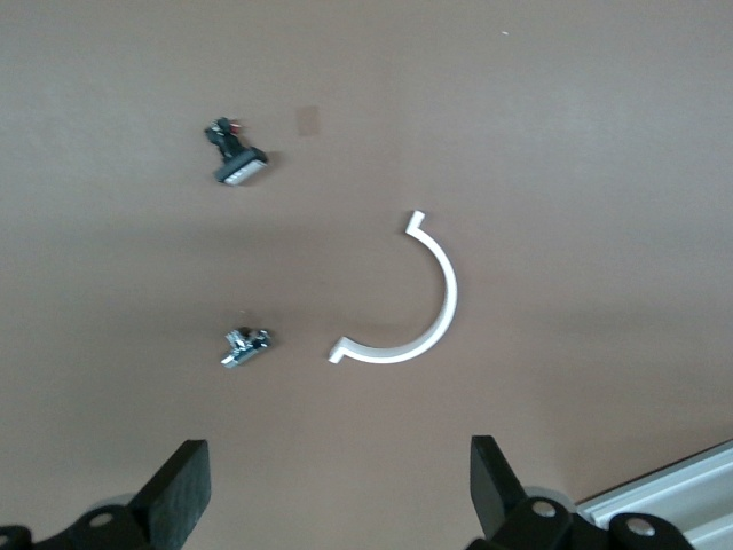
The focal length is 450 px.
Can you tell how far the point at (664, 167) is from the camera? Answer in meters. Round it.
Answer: Roughly 0.46 m.
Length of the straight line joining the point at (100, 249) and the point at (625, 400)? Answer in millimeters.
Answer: Roughly 635 mm.
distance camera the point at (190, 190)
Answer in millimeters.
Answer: Roughly 480 mm.
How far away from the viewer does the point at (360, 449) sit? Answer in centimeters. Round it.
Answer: Roughly 55 cm.
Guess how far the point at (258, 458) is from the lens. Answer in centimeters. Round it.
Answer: Roughly 56 cm.
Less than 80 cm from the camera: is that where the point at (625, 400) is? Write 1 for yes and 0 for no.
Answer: 1
